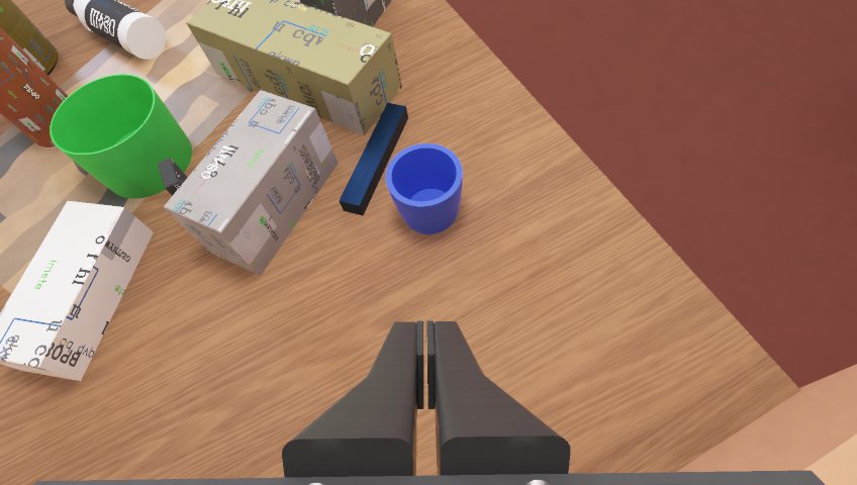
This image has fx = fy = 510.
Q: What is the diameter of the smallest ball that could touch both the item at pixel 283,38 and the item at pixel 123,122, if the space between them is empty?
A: approx. 7.3 cm
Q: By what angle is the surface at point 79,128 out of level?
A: approx. 88°
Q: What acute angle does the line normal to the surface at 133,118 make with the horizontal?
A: approx. 3°
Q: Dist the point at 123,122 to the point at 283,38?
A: approx. 17.8 cm
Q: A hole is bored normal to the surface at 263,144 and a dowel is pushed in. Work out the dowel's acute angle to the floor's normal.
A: approx. 0°
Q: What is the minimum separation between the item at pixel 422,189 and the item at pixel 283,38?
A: approx. 7.5 cm
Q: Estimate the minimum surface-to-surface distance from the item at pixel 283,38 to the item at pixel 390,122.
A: approx. 0.8 cm
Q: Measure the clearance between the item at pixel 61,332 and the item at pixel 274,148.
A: approx. 5.8 cm
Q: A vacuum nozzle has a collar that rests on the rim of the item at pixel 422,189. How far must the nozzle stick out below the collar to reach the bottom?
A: approx. 4.8 cm
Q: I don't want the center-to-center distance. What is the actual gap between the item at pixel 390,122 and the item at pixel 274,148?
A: approx. 2.5 cm
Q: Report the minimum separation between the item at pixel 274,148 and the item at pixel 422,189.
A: approx. 7.0 cm
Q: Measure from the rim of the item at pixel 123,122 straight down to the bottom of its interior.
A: approx. 6.0 cm
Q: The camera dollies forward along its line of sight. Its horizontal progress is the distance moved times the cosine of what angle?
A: approx. 61°
